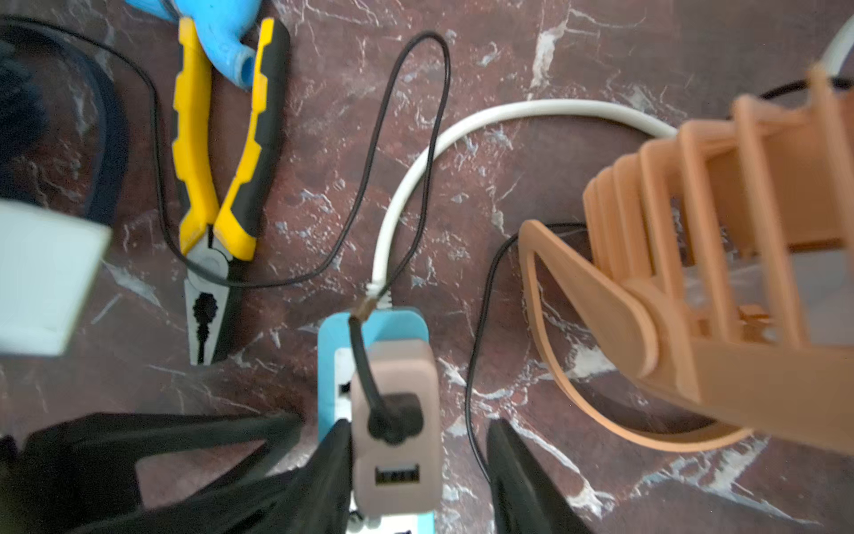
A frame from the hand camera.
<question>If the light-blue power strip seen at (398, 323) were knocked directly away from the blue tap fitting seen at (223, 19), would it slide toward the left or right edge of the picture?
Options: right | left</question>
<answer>right</answer>
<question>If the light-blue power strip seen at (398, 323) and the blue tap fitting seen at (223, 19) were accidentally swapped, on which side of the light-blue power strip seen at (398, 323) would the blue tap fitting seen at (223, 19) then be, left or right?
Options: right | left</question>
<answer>right</answer>
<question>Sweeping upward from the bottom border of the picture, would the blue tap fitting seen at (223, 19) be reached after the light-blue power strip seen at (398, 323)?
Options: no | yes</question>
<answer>yes</answer>
